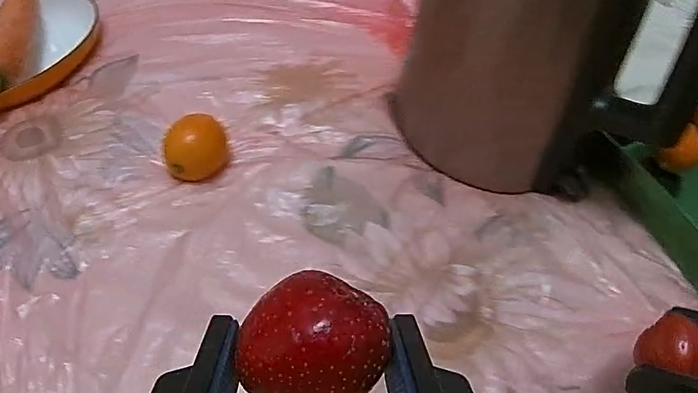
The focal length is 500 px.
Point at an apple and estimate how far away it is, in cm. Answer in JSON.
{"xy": [314, 345], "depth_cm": 10.0}
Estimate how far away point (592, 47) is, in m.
0.228
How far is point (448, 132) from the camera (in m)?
0.306
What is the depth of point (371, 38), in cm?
40.0
